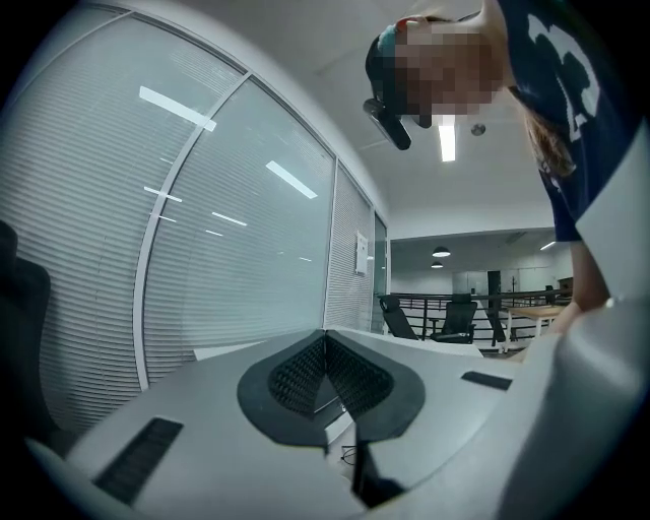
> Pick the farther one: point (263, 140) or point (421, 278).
Looks like point (421, 278).
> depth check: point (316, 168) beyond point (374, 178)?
no
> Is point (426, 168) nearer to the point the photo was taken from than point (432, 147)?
no
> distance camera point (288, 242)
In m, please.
Its depth is about 0.90 m.
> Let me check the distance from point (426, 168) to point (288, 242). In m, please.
That's roughly 3.36 m.
